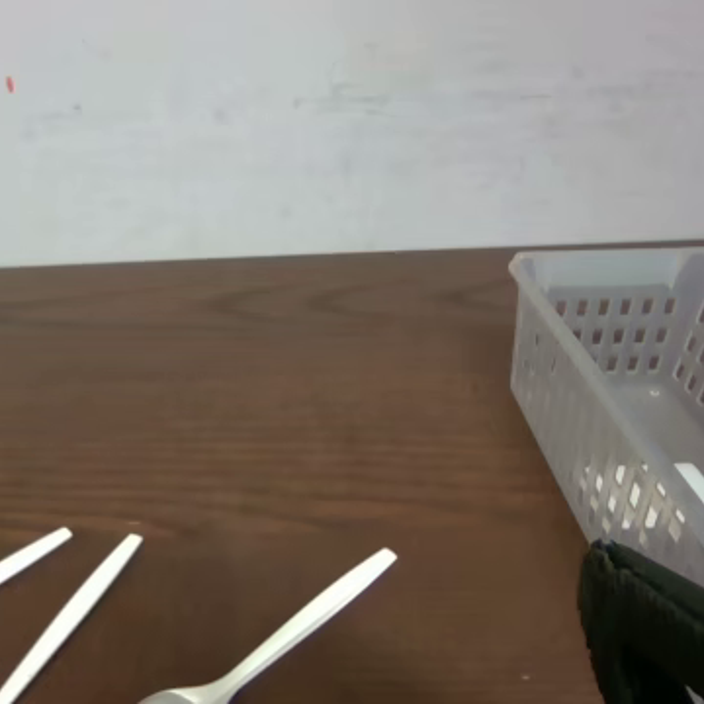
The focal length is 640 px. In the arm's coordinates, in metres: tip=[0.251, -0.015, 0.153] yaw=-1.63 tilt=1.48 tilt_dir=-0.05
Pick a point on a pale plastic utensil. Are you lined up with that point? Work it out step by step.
Pale plastic utensil: pixel (263, 658)
Spot straight below the gripper: below the image
Gap right in the image: about -0.009 m
Gap up in the image: about 0.095 m
Image right, in the arm's axes = (cos(yaw), sin(yaw)) = (cos(-1.63), sin(-1.63)) = (-0.059, -0.998)
Image up, in the arm's axes = (-sin(yaw), cos(yaw)) = (0.998, -0.059)
Move = gap right * image right + gap up * image up = -0.009 * (-0.059, -0.998) + 0.095 * (0.998, -0.059) = (0.095, 0.003) m
Target = tip + move = (0.251, -0.015) + (0.095, 0.003) = (0.346, -0.012) m
Distance to move = sqrt(0.095^2 + 0.003^2) = 0.095 m
Lined up (within 0.02 m)? 0.095 >= 0.02, so no
